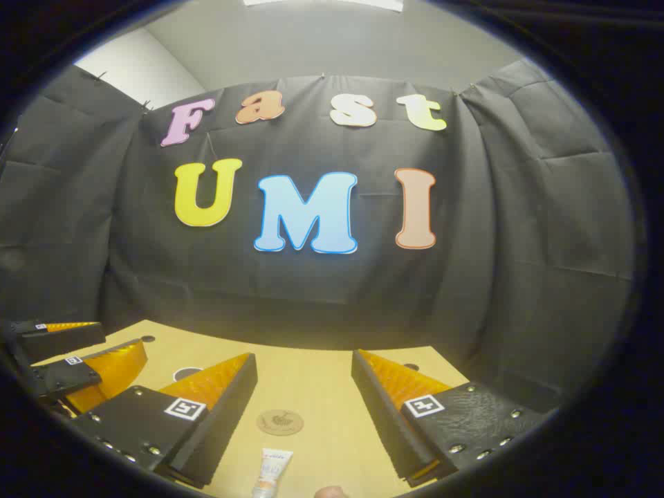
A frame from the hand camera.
Seen from the camera, point [360, 308] lies at a depth of 726 mm.
The estimated depth of point [267, 163] from the camera is 786 mm.
The depth at point [231, 169] is 784 mm.
The depth offset of point [400, 104] relative to point [344, 366] is 221 mm.
